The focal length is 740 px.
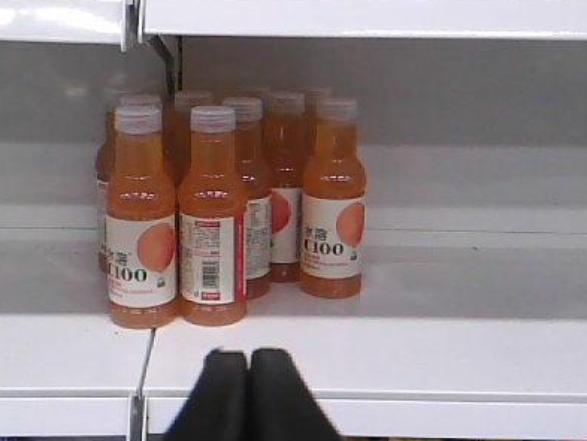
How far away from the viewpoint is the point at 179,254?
66.1 centimetres

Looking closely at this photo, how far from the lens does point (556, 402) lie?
582 mm

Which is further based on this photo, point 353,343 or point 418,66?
point 418,66

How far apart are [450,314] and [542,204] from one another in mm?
254

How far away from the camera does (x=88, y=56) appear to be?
0.81 meters

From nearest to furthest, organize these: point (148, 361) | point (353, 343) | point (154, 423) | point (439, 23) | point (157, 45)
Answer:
point (439, 23), point (154, 423), point (148, 361), point (353, 343), point (157, 45)

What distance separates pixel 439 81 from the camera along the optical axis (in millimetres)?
849

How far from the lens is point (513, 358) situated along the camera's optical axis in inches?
25.32

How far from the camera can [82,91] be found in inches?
32.42

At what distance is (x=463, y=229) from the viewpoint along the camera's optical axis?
0.90 metres

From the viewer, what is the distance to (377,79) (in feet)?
2.77

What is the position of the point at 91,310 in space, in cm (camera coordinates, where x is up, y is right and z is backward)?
(-8.5, -19.0, -68.9)

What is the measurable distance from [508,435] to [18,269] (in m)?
0.51

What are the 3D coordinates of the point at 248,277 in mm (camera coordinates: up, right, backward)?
(-55, -43, -704)

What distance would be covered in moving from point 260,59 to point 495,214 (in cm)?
33.3

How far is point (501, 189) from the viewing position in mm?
889

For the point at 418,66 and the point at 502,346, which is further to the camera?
the point at 418,66

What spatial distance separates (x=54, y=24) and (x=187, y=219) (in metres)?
0.22

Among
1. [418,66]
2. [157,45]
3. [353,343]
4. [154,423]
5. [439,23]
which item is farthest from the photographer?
[418,66]

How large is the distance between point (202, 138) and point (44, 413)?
0.26m

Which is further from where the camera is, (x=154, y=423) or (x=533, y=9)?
(x=154, y=423)

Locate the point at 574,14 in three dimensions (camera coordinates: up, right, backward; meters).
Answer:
(0.130, 0.177, -0.483)

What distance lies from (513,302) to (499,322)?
0.167ft
